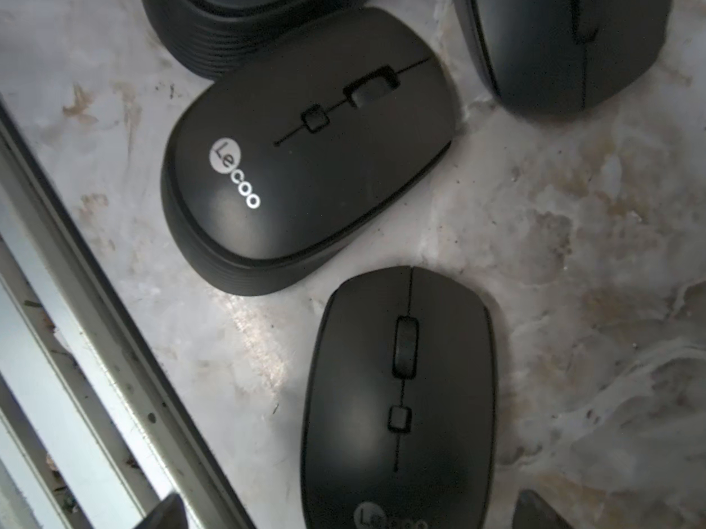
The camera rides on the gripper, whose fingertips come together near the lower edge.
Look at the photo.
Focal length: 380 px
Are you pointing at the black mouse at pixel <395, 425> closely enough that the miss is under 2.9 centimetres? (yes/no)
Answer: yes
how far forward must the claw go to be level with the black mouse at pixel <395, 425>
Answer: Around 19 millimetres to go.
